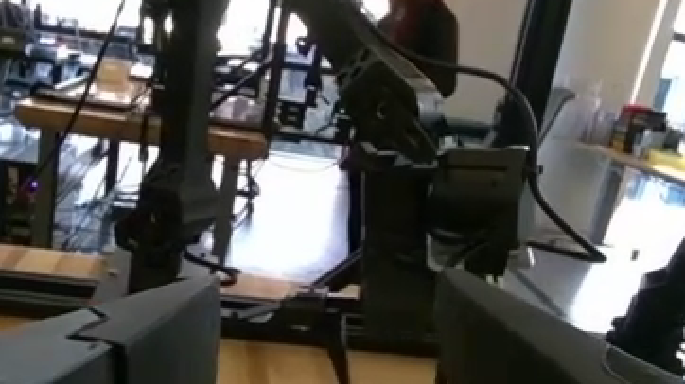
I'm checking: the spot at pixel (587, 29) further than 6 feet from the camera? Return a boolean. Answer: true
I want to know how far the spot at pixel (53, 271) is from the spot at pixel (496, 19). [feet] Answer: 12.9
Which is closer to the camera if you compare the spot at pixel (152, 222) and the spot at pixel (496, 19)? Answer: spot at pixel (152, 222)
